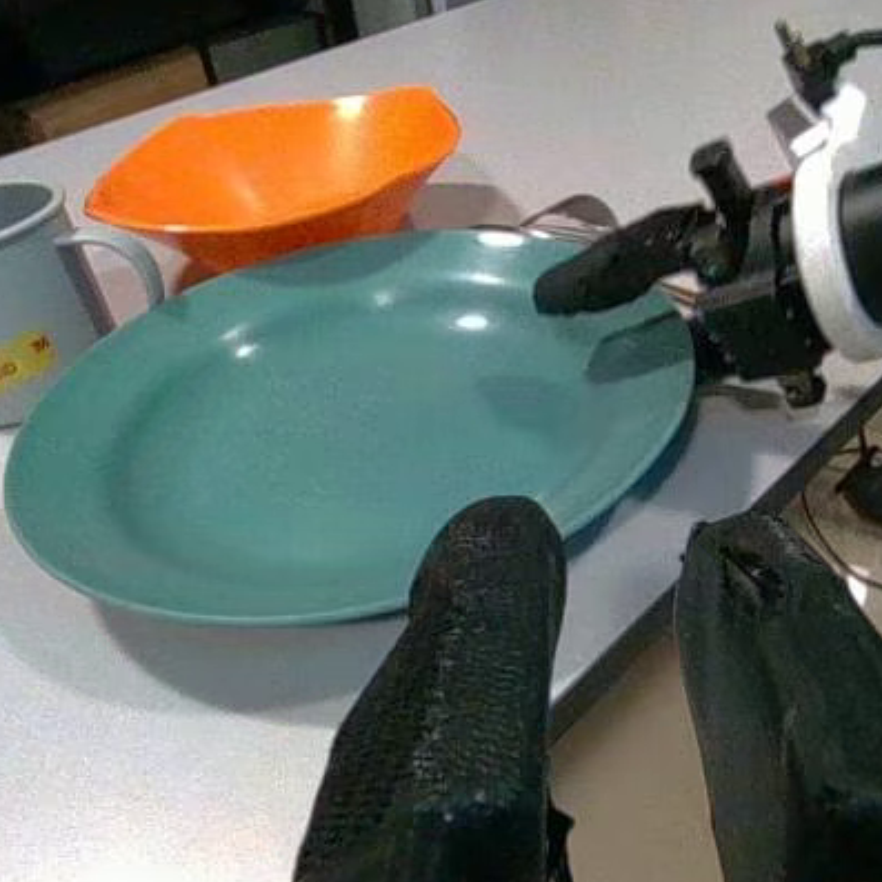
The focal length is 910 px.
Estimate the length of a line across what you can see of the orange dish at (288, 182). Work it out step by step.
Real span ≈ 15.6 cm
Opposite edges: (85, 210), (437, 162)
Span in pixels = √((437 - 85)² + (210 - 162)²) = 355 px
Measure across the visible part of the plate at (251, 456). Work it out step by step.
Real span ≈ 21.9 cm
Opposite edges: (10, 519), (690, 343)
Span in pixels = √((690 - 10)² + (519 - 343)²) = 702 px
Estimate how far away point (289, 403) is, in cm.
34.4
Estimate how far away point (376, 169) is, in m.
0.480
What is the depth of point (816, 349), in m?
0.279
